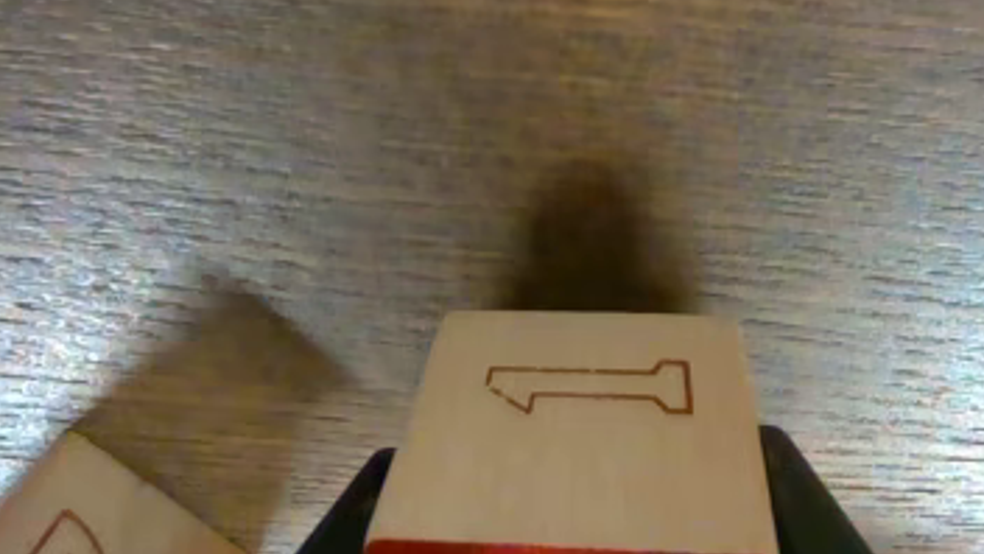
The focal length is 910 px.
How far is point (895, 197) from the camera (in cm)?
9.7
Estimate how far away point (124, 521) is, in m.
0.111
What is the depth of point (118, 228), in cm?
10.3
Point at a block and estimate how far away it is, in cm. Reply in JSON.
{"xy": [574, 527], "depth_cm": 7.4}
